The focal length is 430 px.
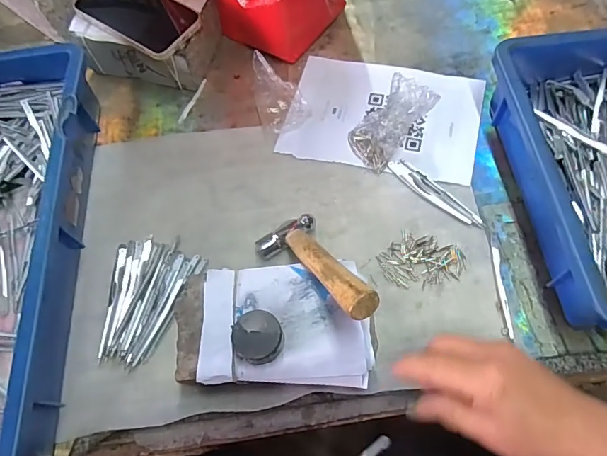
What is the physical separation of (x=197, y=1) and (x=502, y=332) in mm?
468

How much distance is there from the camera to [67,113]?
417 mm

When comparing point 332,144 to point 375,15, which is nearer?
point 332,144

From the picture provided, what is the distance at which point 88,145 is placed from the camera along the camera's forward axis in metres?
0.47

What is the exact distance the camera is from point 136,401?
1.194 feet

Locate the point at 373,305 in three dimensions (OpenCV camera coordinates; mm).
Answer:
(48, 53, 295)

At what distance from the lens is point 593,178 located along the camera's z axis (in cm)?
39.4

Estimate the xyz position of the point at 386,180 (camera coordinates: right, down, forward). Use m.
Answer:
(0.087, -0.050, 0.448)

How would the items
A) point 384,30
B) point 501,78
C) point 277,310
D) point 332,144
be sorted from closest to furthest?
point 277,310
point 501,78
point 332,144
point 384,30

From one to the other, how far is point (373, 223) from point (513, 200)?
143 mm

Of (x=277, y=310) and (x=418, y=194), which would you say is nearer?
(x=277, y=310)

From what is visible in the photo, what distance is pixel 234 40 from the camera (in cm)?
54.0

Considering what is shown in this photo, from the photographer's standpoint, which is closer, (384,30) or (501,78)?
(501,78)

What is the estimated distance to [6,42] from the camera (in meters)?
0.56

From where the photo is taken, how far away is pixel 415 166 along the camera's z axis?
1.473 feet

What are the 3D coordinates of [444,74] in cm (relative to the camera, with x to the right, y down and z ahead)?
(16.4, -17.8, 49.9)

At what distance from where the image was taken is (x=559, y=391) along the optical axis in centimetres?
25.8

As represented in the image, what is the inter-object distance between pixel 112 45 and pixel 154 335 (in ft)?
1.06

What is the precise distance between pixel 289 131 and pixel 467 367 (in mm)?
310

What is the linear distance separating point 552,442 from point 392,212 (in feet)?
0.79

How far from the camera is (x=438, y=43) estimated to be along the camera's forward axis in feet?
1.73

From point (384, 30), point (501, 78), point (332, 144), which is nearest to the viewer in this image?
point (501, 78)

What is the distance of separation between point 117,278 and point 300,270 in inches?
7.10
